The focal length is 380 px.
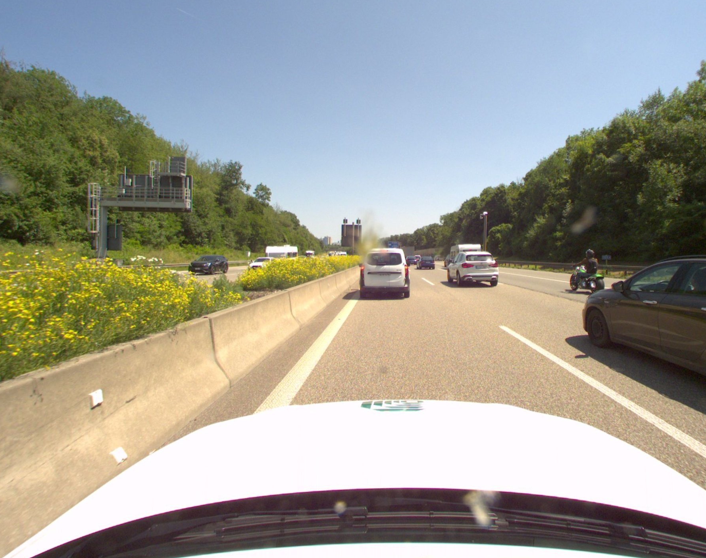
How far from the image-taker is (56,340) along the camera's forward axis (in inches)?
108

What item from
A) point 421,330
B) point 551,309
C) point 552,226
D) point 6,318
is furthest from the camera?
point 552,226

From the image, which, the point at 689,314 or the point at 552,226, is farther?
the point at 552,226

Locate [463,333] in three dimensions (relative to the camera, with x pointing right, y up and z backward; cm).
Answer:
(215, -104, -736)

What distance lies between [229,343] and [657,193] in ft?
118

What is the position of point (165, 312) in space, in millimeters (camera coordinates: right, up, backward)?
(-1743, -295, -3825)

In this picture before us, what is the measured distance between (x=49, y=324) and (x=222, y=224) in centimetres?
8387

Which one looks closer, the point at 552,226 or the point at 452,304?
the point at 452,304

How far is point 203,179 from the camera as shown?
76.5 metres

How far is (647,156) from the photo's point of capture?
1297 inches

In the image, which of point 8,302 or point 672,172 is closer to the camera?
point 8,302

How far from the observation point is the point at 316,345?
6.76m

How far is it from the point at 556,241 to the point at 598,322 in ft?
150

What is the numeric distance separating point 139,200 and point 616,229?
43.8 metres

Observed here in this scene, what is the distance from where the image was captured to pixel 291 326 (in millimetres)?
7594

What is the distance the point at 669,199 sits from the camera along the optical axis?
27.5m

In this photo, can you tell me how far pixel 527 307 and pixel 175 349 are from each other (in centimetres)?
943

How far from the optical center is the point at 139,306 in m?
3.73

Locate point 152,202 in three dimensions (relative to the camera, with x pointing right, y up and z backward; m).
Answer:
(-18.01, 6.91, -36.29)

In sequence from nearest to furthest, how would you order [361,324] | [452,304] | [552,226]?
[361,324] < [452,304] < [552,226]

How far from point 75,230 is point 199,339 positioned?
4488cm

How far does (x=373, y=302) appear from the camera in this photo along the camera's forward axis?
12.7m

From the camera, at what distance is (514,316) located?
904 cm
